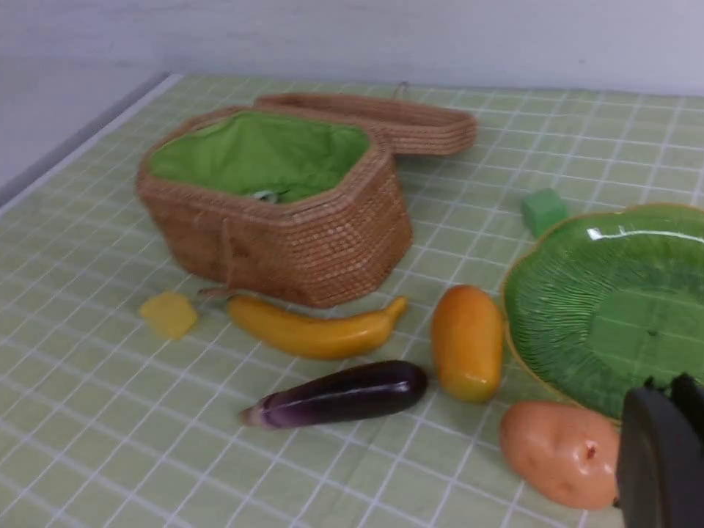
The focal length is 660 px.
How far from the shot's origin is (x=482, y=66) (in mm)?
921

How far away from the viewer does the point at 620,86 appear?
837mm

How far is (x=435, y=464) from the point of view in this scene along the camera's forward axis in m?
0.51

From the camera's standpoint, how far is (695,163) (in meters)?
0.70

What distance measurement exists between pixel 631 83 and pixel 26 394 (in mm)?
778

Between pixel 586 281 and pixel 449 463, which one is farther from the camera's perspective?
pixel 586 281

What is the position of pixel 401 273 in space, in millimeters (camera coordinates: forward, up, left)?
(687, -10, -51)

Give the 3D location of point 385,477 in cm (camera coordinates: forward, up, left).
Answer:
(51.6, -16.7, -2.6)

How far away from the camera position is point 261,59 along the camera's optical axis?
1.14m

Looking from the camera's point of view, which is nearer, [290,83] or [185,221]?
[185,221]

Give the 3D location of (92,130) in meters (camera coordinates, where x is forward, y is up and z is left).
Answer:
(1.158, 0.223, 0.431)

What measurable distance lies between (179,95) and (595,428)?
95.5cm

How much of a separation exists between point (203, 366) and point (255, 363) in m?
0.05

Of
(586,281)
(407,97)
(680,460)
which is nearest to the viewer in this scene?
(680,460)

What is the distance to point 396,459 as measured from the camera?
1.725 feet

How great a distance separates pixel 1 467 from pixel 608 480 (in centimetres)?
52.4

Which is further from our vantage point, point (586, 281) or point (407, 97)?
point (407, 97)

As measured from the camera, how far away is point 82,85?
1.30m

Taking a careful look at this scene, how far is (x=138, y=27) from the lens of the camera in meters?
1.24

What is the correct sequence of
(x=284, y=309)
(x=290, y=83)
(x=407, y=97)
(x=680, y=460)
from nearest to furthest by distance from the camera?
(x=680, y=460) < (x=284, y=309) < (x=407, y=97) < (x=290, y=83)

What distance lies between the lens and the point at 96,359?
0.70 m

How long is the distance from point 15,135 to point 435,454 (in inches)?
39.49

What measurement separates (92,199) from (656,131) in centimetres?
74.7
